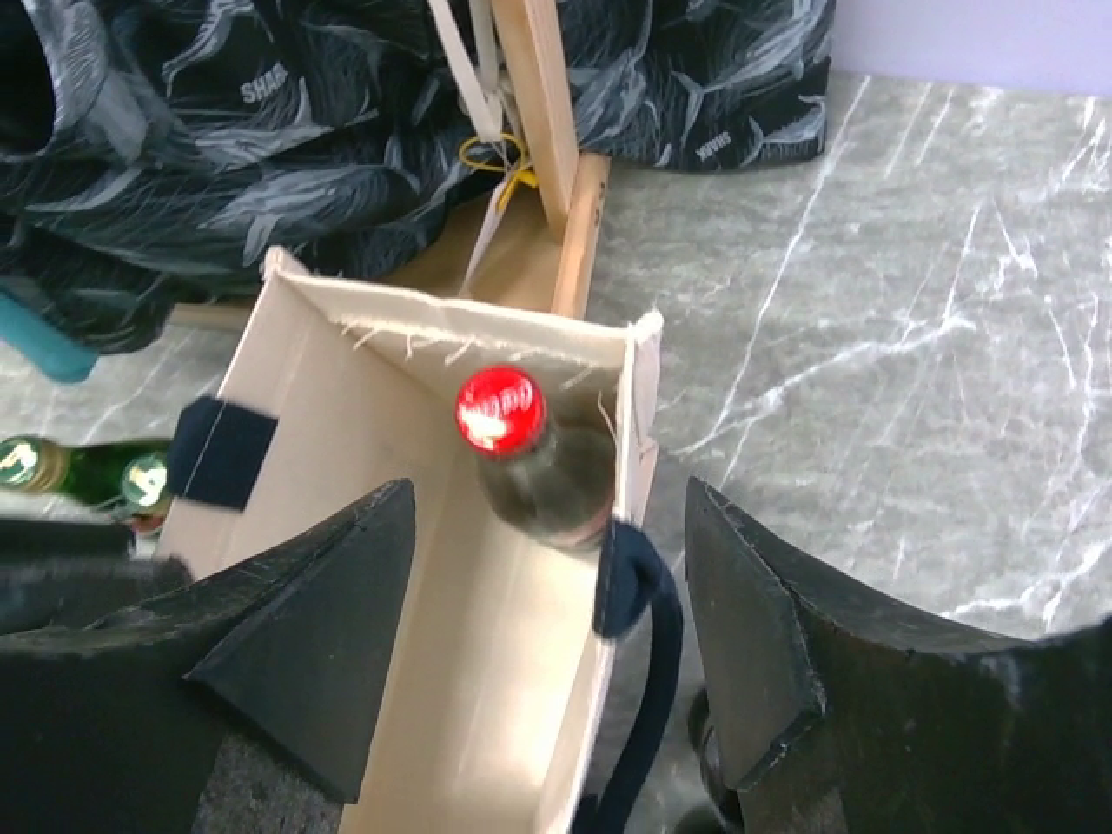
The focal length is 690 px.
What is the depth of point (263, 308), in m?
0.244
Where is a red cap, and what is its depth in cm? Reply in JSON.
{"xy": [499, 403], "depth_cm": 19.8}
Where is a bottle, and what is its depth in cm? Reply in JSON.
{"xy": [546, 468], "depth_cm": 23.6}
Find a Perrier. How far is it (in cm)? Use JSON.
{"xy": [87, 476], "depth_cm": 34.8}
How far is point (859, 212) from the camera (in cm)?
50.3
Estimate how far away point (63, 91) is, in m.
0.184
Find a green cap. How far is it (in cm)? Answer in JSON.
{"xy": [145, 476], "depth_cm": 30.8}
